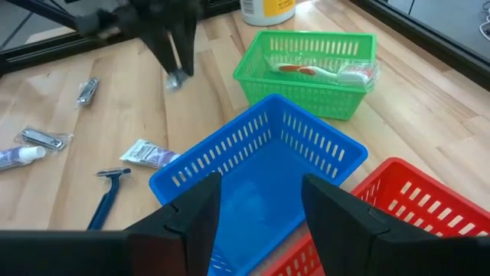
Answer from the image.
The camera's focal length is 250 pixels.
[INFO] side shift to align with the blue basket at [276, 144]: right: 0.028 meters
[INFO] the blue basket at [276, 144] offset from the gripper tips along pointing direction: 0.169 meters
